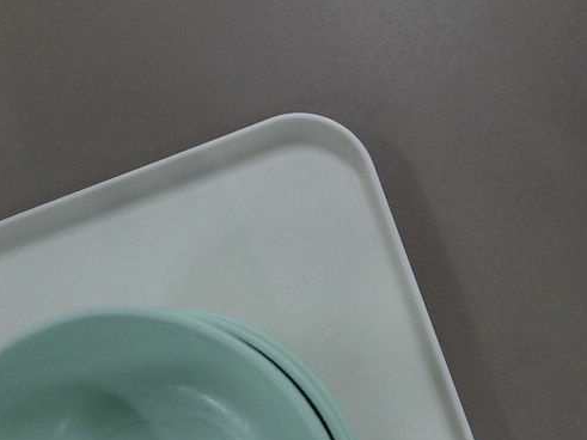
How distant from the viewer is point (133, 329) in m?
0.199

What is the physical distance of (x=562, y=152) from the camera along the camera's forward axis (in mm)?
233

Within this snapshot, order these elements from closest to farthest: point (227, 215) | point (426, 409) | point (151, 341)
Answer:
point (151, 341)
point (426, 409)
point (227, 215)

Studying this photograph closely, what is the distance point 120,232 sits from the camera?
25.6cm

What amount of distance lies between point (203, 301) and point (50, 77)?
13.6 cm

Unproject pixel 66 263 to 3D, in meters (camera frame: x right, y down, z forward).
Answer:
(-0.106, 0.020, 0.258)

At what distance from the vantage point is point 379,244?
0.236 m

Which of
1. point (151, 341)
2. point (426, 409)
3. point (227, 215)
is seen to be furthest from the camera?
point (227, 215)

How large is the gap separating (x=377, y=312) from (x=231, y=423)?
75 millimetres

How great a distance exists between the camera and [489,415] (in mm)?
222

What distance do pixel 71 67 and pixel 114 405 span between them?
163 mm

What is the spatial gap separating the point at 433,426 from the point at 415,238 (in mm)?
78

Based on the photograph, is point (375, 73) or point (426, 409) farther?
point (375, 73)

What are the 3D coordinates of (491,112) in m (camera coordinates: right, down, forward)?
(0.086, -0.046, 0.240)

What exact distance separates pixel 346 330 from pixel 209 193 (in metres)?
0.087

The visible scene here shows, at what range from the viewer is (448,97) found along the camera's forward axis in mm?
244

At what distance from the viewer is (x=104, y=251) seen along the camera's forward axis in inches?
10.08

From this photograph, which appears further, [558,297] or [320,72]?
[320,72]

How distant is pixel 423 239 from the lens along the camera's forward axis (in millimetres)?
236

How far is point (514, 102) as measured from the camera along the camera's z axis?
0.783 feet

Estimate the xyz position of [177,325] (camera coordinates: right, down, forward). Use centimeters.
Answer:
(-4.2, 3.8, 19.9)

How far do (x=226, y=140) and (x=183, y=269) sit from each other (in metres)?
0.061

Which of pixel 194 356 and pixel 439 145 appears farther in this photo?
pixel 439 145
